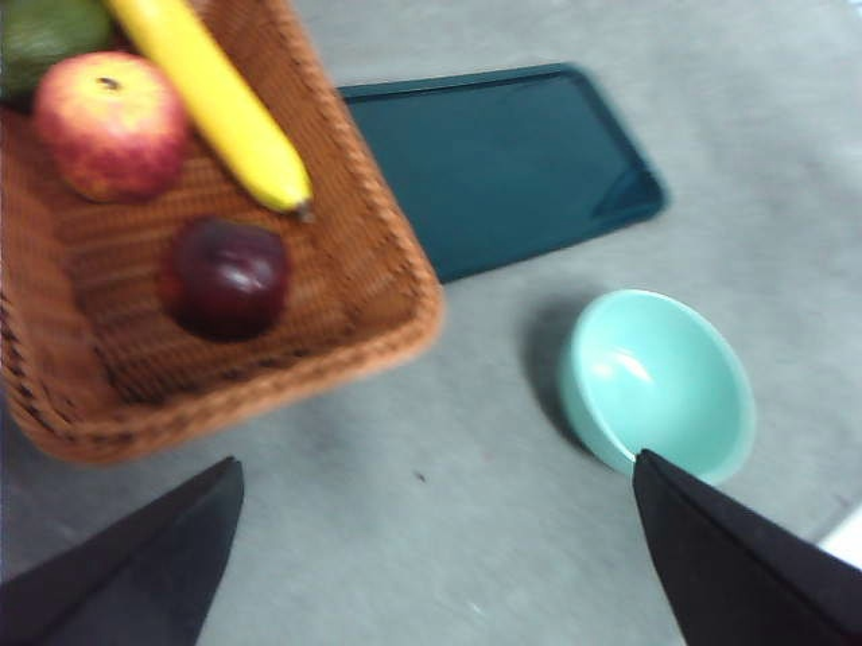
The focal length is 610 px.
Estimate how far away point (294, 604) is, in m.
0.298
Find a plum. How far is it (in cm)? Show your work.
Location: (226, 276)
Edge pixels: (214, 339), (238, 223)
Size in pixels = sqrt((238 - 214)^2 + (339 - 223)^2) = 118 px
Actual size: about 5.7 cm
Depth = focal length * actual size / size in pixels = 610 * 5.7 / 118 = 29.5 cm
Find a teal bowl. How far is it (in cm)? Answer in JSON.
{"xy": [660, 384], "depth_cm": 42.8}
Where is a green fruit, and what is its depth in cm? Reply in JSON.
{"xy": [47, 32], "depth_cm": 30.9}
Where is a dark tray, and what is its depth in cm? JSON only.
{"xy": [492, 162], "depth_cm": 46.6}
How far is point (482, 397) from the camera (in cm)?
38.1
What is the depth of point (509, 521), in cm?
35.3
